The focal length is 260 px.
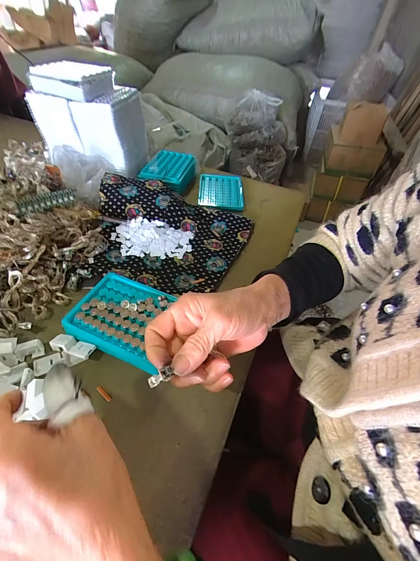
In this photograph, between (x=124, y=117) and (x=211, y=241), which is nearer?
(x=211, y=241)

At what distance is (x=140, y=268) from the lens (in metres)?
0.41

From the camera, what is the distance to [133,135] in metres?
0.57

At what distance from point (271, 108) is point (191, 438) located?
178.6cm

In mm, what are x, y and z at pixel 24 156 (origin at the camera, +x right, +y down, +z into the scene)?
(-452, -301, 632)

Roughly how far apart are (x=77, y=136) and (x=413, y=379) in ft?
2.09

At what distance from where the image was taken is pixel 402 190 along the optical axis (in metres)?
0.26

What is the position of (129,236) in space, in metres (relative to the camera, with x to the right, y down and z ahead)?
(-0.143, -0.079, 0.460)

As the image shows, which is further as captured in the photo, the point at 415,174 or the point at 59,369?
the point at 415,174

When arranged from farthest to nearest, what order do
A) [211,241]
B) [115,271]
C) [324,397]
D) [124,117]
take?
[124,117]
[211,241]
[115,271]
[324,397]

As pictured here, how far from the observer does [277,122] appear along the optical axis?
5.277 feet

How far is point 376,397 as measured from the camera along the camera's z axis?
0.18 m

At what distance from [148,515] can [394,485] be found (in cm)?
19.6

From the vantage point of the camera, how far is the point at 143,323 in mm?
320

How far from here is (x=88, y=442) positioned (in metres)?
0.17

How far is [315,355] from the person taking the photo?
0.943ft

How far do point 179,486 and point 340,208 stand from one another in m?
1.86

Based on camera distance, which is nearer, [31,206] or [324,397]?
[324,397]

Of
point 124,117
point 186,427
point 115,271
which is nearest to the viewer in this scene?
point 186,427

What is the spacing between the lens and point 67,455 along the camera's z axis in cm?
15.6

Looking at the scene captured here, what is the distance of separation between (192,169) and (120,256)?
11.89 inches

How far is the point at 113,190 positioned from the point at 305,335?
42.8cm

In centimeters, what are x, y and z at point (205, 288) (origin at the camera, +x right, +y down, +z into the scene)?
(-0.6, 1.2, 39.0)
